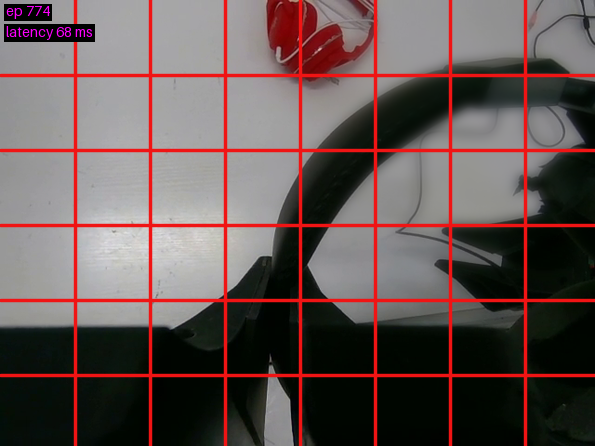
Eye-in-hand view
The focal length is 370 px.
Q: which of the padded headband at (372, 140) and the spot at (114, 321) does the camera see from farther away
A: The spot at (114, 321) is the more distant one.
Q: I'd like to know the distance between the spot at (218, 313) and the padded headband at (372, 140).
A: It's about 59 millimeters.
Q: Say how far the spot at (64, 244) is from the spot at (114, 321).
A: Looks like 122 millimeters.
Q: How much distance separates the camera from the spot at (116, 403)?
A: Estimated at 30 millimeters.
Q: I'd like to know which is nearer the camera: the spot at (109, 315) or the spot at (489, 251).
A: The spot at (489, 251).
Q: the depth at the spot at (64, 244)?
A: About 479 millimeters from the camera.
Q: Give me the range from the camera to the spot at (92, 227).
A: Maybe 488 millimeters.
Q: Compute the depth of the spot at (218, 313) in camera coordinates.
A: Looks like 87 millimeters.
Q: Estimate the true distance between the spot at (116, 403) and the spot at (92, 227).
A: Roughly 527 millimeters in a straight line.
